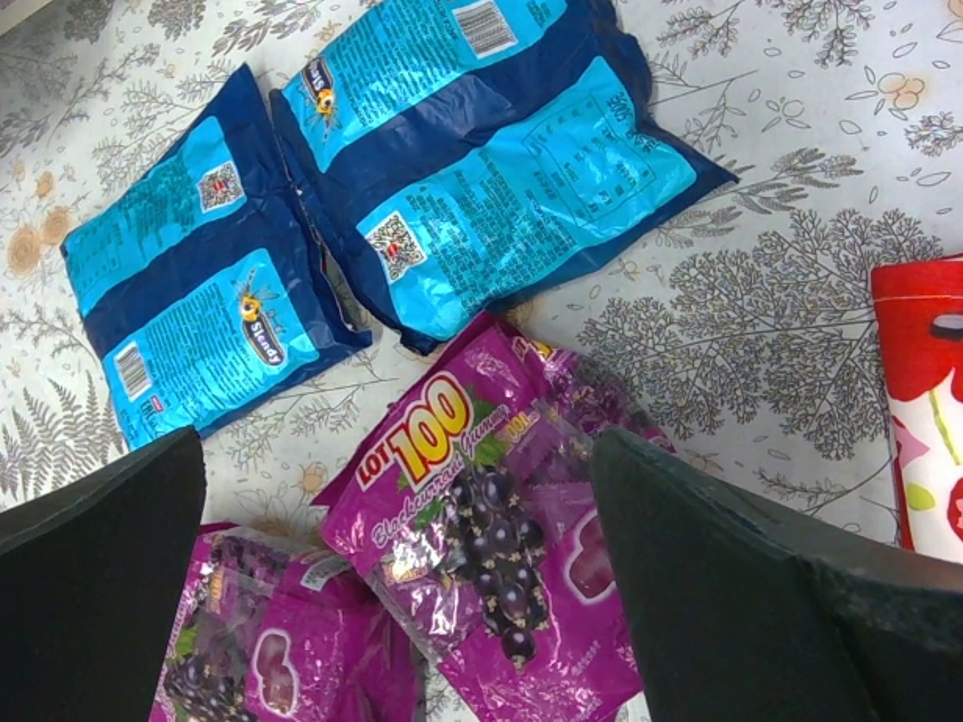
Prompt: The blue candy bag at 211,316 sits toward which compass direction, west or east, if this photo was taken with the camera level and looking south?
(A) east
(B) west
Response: A

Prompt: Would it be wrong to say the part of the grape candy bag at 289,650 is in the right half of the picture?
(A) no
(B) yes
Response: B

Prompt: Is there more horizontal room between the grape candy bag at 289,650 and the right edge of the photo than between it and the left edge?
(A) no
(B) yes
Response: B

